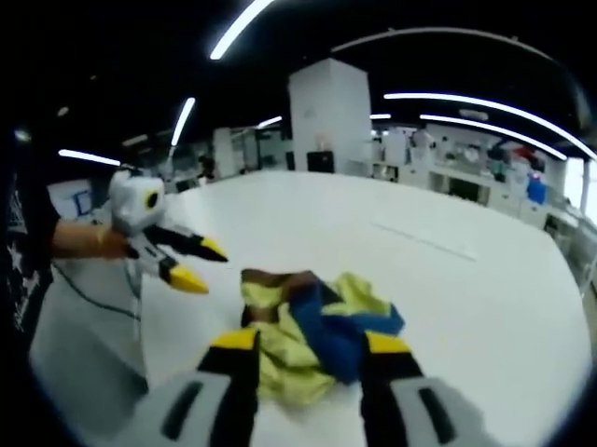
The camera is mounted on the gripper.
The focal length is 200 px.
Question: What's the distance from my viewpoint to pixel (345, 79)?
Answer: around 81.6 inches

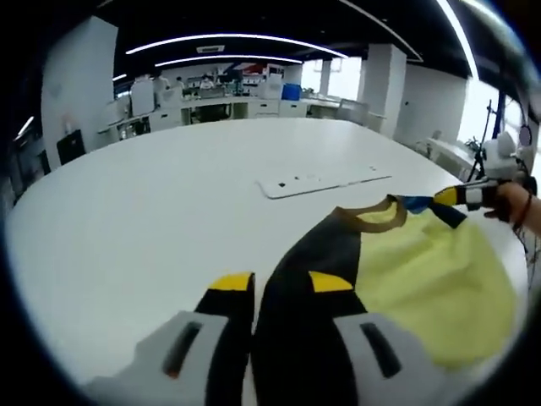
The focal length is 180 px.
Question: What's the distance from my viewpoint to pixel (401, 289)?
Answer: around 5.2 inches

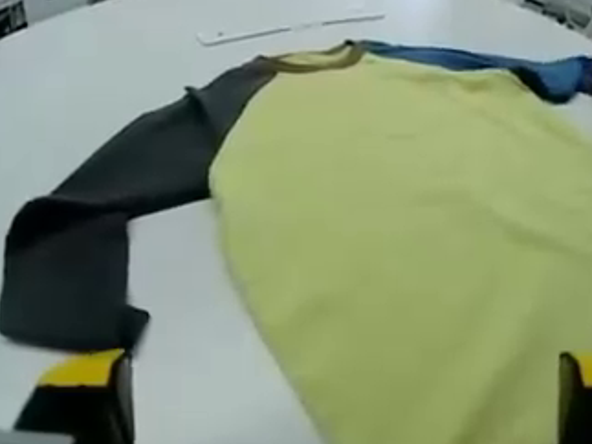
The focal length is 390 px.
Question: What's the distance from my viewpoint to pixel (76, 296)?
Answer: around 8.1 inches

